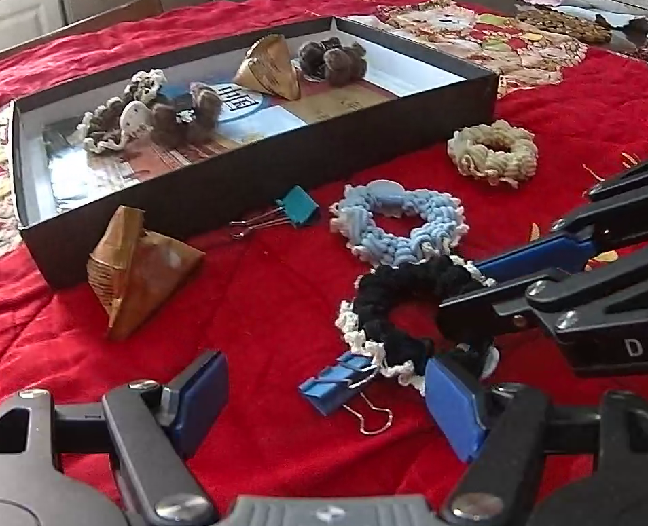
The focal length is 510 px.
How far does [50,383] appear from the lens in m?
0.189

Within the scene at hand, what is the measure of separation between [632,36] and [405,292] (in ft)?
2.542

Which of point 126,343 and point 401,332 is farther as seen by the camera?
point 126,343

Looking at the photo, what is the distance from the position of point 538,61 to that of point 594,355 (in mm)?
447

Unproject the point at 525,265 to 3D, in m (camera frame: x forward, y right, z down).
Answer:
(0.189, 0.080, 0.001)

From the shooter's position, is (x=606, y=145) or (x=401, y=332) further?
(x=606, y=145)

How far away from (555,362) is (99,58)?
559mm

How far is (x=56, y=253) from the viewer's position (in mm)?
222

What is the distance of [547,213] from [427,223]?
0.254ft

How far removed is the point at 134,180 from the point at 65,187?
49mm

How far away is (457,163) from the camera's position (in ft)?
0.973

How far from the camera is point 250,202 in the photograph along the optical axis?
27.3 cm

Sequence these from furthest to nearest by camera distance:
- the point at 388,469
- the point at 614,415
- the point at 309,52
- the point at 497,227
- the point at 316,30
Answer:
the point at 316,30 > the point at 309,52 > the point at 497,227 > the point at 388,469 > the point at 614,415

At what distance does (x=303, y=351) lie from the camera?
0.669ft

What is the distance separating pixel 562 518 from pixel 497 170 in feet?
0.817

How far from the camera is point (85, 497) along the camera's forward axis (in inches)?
2.37

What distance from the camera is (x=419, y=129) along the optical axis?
31.5cm

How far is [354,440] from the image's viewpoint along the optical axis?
0.171 metres

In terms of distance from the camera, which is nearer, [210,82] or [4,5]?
[210,82]

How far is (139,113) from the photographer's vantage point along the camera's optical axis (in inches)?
12.55

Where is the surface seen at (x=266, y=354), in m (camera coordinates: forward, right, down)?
(0.204, -0.024, 0.038)

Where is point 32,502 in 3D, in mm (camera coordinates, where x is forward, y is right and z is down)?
(57, -41, 34)

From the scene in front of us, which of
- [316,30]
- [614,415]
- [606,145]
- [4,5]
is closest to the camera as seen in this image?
[614,415]
